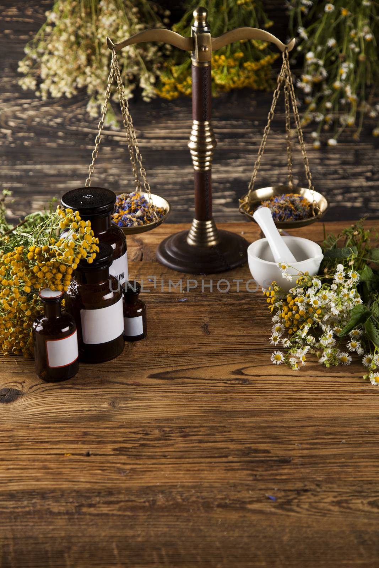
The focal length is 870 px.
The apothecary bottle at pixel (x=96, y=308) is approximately 61 millimetres in width.
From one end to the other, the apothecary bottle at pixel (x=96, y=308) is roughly 132 millimetres.
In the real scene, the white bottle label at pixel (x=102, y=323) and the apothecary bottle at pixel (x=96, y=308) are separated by 22 millimetres, point to point.
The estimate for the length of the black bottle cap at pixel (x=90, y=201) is 63 millimetres.
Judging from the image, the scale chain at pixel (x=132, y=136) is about 229 millimetres long.
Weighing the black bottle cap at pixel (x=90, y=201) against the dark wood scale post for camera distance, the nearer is the black bottle cap.
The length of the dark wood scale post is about 364 millimetres.
